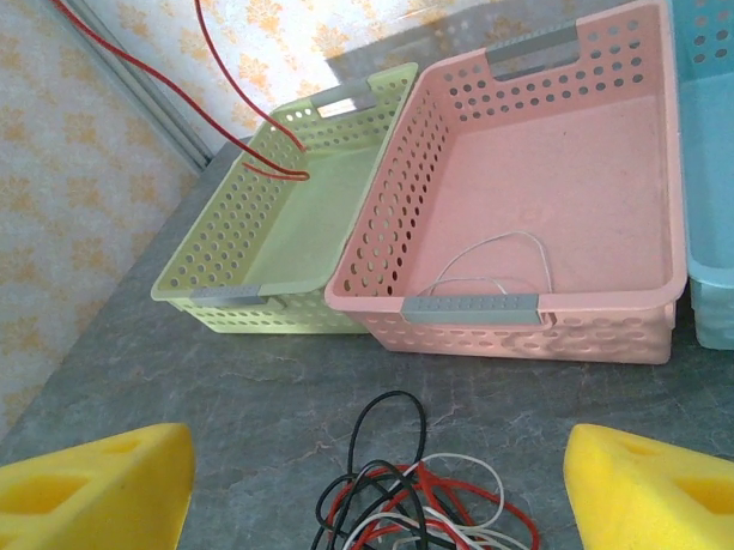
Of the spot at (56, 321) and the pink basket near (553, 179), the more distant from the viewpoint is the spot at (56, 321).
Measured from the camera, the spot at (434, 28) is 542 mm away.
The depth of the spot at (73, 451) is 79 mm.
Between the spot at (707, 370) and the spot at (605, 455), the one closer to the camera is the spot at (605, 455).
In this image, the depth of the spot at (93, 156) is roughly 721 mm.
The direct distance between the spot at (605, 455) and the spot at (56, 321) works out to 770 mm.
